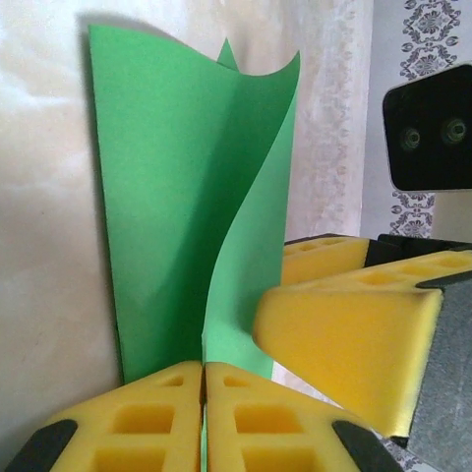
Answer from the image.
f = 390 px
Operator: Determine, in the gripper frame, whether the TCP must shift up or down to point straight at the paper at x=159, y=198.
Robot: Up
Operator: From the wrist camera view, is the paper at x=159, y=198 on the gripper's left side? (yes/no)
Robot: Yes
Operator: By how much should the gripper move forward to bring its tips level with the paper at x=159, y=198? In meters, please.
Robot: About 0.013 meters
